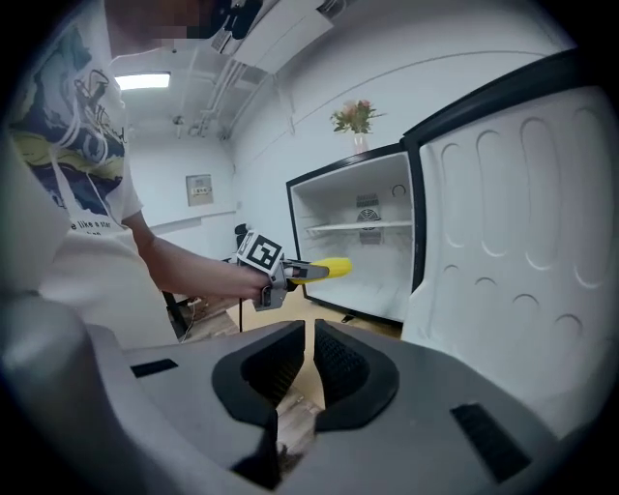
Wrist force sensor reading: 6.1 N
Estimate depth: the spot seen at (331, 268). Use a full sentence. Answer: The spot seen at (331, 268) lies at roughly 34.5 cm from the camera.
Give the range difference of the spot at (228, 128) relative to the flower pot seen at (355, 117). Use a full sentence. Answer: How much farther the spot at (228, 128) is than the flower pot seen at (355, 117) from the camera: 160.7 cm.
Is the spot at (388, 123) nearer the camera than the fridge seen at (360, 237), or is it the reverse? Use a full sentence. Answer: The nearer to the camera, of the spot at (388, 123) and the fridge seen at (360, 237), is the fridge seen at (360, 237).
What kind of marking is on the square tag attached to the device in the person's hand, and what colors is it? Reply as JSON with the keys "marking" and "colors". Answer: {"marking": "blocky square code", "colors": ["black", "white"]}
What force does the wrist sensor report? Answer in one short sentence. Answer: The wrist sensor reports a force of 6.1 N.
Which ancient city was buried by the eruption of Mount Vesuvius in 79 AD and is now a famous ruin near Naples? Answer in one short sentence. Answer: The city was Pompeii.
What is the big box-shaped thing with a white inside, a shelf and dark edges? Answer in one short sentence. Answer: It is a fridge.
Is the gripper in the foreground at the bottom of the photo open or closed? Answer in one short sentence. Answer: It is slightly open, with a narrow gap between its fingertips.
